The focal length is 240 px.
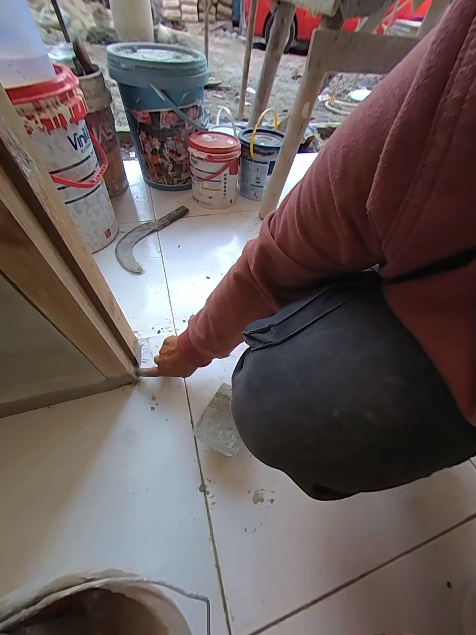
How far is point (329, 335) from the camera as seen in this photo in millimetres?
182

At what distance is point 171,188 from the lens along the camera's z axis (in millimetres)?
958

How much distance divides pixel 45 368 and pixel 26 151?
0.297 m

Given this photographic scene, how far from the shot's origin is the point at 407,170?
124mm

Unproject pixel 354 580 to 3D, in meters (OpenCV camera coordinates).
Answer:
(0.174, 0.394, 0.357)

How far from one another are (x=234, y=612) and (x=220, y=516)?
10.6cm

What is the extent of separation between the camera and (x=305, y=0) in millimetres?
625

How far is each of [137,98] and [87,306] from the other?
30.75 inches

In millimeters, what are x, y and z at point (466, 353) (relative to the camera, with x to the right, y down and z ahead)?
(146, 23, 152)

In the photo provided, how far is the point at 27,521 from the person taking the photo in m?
0.375

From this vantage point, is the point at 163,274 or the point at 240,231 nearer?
the point at 163,274

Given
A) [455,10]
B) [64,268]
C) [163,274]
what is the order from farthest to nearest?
[163,274]
[64,268]
[455,10]

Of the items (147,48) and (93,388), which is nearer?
(93,388)

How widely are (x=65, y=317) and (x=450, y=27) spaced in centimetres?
38.4

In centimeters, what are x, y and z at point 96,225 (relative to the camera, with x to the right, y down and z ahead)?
(-40.7, -26.3, 68.6)

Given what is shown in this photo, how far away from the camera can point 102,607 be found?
261 millimetres

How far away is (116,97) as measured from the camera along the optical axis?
74.1 centimetres

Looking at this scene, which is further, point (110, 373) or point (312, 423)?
point (110, 373)

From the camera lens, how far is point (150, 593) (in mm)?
229

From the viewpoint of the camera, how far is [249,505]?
1.297 ft

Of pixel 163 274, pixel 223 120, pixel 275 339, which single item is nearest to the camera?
pixel 275 339

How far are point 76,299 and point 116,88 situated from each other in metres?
0.819

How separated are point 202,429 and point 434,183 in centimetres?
42.1
